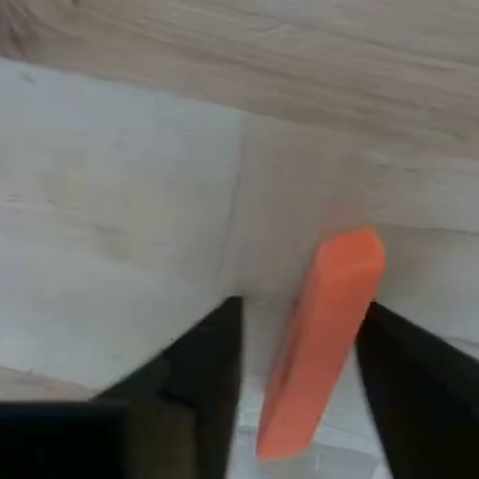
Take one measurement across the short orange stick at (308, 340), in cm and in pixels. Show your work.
Physical size ≈ 1.4 cm
Edge pixels: (288, 332), (346, 355)
Size in the image = sqrt((346 - 288)^2 + (355 - 332)^2) = 62 px
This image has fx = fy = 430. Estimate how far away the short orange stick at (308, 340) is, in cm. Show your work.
Distance from the camera = focal length * physical size / size in the image = 430 * 1.4 / 62 = 9.7 cm
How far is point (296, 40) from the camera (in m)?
0.089
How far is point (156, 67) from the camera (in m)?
0.094
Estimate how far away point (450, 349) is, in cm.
7.5
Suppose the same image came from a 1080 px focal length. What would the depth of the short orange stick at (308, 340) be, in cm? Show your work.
Distance from the camera = focal length * physical size / size in the image = 1080 * 1.4 / 62 = 24.4 cm
